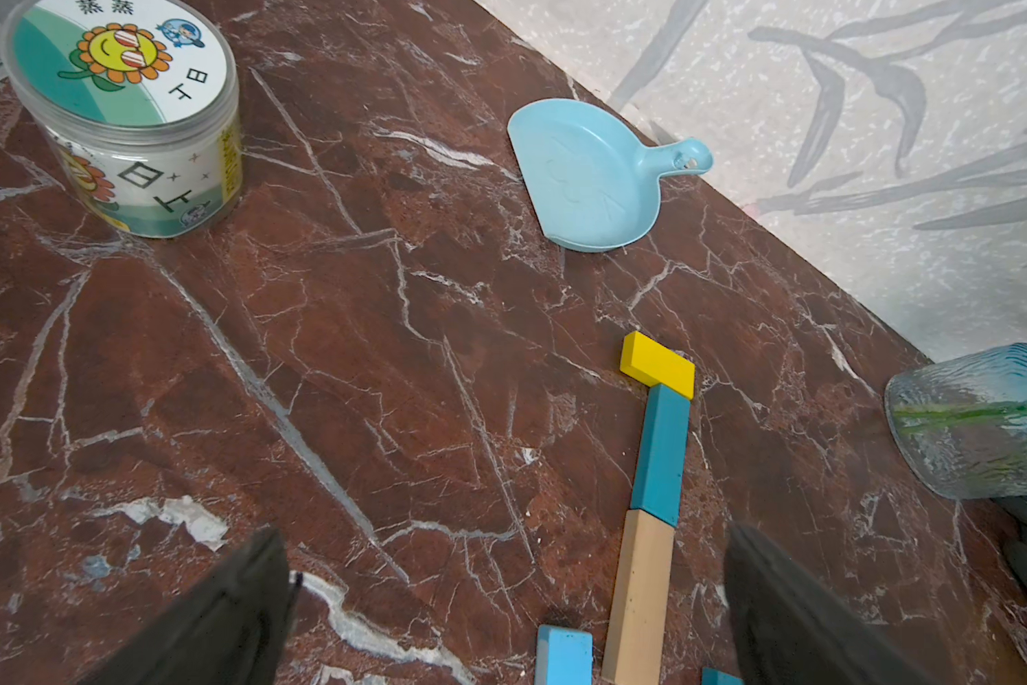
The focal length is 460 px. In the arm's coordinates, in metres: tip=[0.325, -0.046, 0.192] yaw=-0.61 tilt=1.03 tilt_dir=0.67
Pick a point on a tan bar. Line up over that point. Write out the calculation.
Tan bar: at (639, 600)
Where the gripper would land: (352, 555)
Offset right in the picture: about 0.171 m
Offset up in the picture: about -0.022 m
Picture right, in the arm's axes = (cos(yaw), sin(yaw)) = (cos(-0.61), sin(-0.61)) = (0.820, -0.573)
Picture up, in the arm's axes = (-sin(yaw), cos(yaw)) = (0.573, 0.820)
Move = offset right * picture right + offset up * picture up = 0.171 * (0.820, -0.573) + (-0.022) * (0.573, 0.820) = (0.128, -0.116) m
Target = tip + move = (0.325, -0.046) + (0.128, -0.116) = (0.453, -0.162) m
Distance to move = sqrt(0.128^2 + (-0.116)^2) = 0.173 m
Already lined up (within 0.02 m)? 0.173 >= 0.02, so no
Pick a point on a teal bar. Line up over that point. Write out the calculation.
Teal bar: at (661, 454)
Where the gripper would land: (352, 555)
Offset right in the picture: about 0.203 m
Offset up in the picture: about 0.060 m
Picture right, in the arm's axes = (cos(yaw), sin(yaw)) = (cos(-0.61), sin(-0.61)) = (0.820, -0.573)
Picture up, in the arm's axes = (-sin(yaw), cos(yaw)) = (0.573, 0.820)
Move = offset right * picture right + offset up * picture up = 0.203 * (0.820, -0.573) + 0.060 * (0.573, 0.820) = (0.201, -0.067) m
Target = tip + move = (0.325, -0.046) + (0.201, -0.067) = (0.526, -0.113) m
Distance to move = sqrt(0.201^2 + (-0.067)^2) = 0.212 m
Already lined up (within 0.02 m)? 0.212 >= 0.02, so no
